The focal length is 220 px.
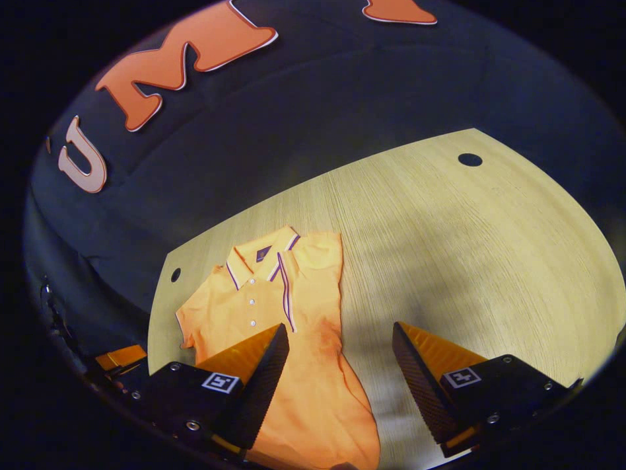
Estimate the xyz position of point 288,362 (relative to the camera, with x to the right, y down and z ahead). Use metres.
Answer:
(-0.037, 0.191, 0.233)

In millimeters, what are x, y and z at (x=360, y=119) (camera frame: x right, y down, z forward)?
(90, -267, 366)

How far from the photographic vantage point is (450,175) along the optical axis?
0.318 m

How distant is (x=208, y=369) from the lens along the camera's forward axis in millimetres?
76

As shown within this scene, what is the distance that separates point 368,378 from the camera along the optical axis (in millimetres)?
185

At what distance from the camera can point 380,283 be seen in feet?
0.851

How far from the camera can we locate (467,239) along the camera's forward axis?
235 millimetres

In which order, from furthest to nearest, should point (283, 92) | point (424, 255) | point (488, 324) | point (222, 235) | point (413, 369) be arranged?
point (222, 235) > point (283, 92) > point (424, 255) > point (488, 324) > point (413, 369)

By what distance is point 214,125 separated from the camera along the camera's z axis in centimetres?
31.8

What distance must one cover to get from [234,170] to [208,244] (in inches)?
9.45

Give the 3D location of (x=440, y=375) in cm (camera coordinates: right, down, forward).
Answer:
(5.5, 7.2, 6.2)

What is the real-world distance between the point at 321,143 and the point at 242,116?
0.180 metres

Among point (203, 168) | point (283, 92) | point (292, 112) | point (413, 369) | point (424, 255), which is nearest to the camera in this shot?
point (413, 369)

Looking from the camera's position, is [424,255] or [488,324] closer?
[488,324]

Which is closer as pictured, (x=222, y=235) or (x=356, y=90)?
(x=356, y=90)

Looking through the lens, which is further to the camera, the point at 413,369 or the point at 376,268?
the point at 376,268

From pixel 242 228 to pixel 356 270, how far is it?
324mm

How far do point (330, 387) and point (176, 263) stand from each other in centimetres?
60.0

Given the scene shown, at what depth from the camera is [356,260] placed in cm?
30.0

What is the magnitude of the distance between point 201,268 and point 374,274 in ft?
1.380

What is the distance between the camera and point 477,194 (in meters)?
0.267

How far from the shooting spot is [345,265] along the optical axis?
0.997ft

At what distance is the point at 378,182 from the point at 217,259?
0.406 meters
